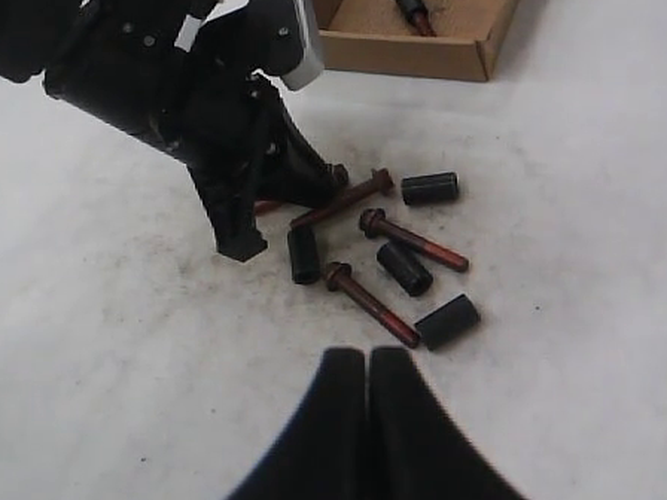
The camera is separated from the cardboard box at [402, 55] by 50 cm.
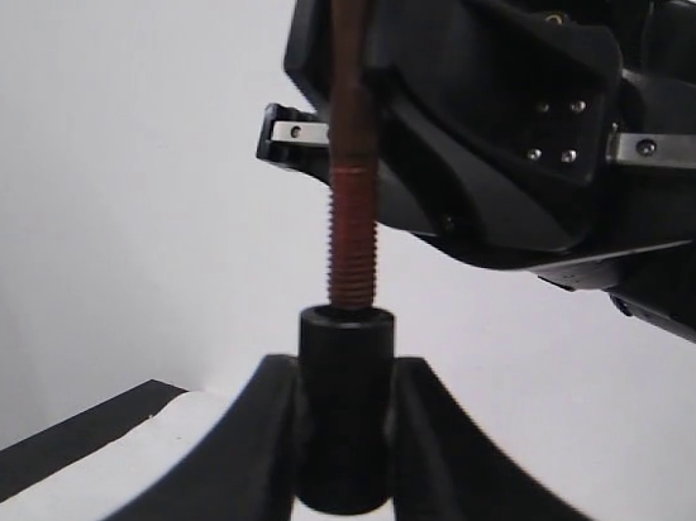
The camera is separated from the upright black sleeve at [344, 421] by 11 cm.
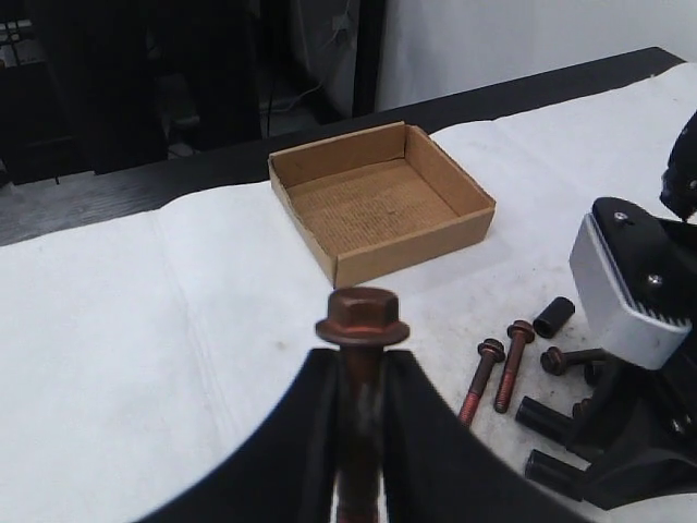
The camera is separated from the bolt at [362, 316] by 11 cm.
